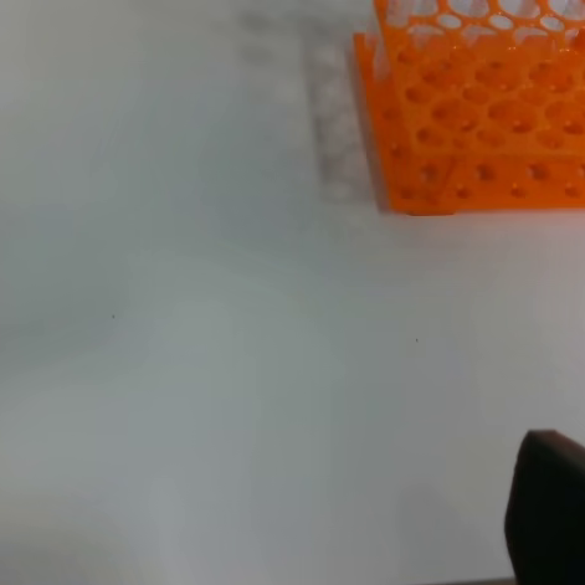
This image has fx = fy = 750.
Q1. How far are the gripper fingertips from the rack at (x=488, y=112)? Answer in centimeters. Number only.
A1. 37.4

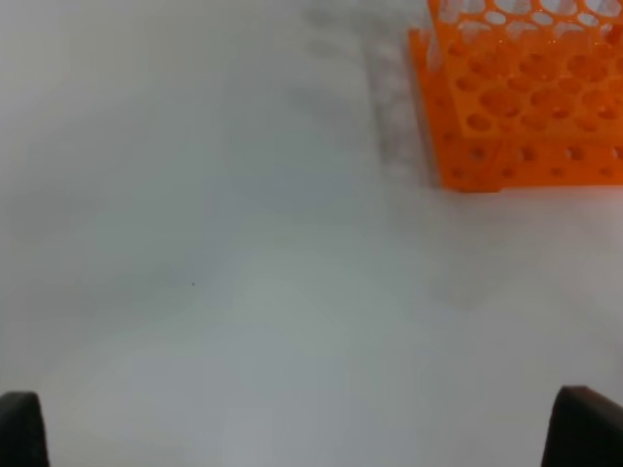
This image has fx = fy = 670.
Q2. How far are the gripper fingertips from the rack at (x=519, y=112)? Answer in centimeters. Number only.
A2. 35.8

